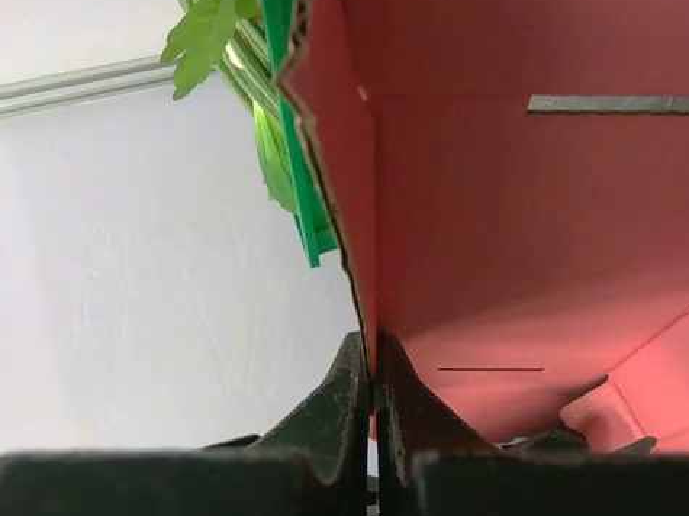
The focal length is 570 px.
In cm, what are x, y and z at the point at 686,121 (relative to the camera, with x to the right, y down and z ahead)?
(5.5, -2.2, 8.8)

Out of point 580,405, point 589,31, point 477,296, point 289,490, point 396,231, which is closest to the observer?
point 289,490

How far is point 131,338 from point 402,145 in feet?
2.37

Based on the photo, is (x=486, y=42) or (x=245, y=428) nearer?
(x=486, y=42)

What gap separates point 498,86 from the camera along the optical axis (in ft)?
0.28

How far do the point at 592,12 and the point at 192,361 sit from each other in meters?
0.73

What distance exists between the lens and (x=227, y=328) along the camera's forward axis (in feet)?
2.49

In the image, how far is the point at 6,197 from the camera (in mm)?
764

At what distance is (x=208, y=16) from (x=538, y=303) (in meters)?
0.27

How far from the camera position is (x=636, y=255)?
4.67 inches

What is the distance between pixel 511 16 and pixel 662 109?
30mm

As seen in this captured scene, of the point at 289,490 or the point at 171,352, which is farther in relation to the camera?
the point at 171,352

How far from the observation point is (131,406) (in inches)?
28.80

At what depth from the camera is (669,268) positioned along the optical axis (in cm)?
12.2

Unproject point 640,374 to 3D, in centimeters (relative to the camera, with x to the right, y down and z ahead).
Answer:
(8.7, 3.4, 16.0)

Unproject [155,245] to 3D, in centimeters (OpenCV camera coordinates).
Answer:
(-25.1, -1.6, 77.3)

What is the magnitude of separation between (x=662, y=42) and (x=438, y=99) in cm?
3.2

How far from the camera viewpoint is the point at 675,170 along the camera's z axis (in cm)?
9.7

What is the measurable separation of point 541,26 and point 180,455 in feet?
0.23

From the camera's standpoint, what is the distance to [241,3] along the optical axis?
0.32 meters

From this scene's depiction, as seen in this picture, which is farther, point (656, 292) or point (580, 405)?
point (580, 405)

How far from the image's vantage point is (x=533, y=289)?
0.435 ft

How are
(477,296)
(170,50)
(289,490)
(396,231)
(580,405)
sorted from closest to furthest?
1. (289,490)
2. (396,231)
3. (477,296)
4. (580,405)
5. (170,50)
